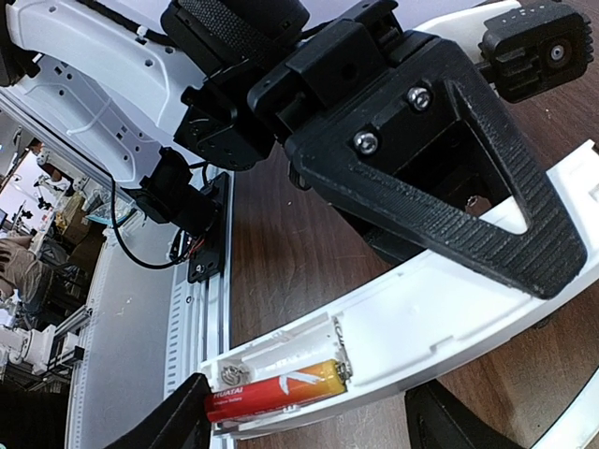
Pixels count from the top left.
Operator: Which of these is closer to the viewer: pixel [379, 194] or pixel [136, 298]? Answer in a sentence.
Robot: Pixel [379, 194] is closest.
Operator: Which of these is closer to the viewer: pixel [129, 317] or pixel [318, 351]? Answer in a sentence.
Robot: Pixel [318, 351] is closest.
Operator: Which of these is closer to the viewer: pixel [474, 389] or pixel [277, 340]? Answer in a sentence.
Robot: Pixel [277, 340] is closest.
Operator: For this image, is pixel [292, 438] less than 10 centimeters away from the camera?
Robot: no
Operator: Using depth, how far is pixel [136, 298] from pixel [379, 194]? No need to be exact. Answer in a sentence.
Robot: The distance is about 57 centimeters.
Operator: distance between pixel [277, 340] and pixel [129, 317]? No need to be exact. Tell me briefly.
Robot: Roughly 53 centimeters in a straight line.
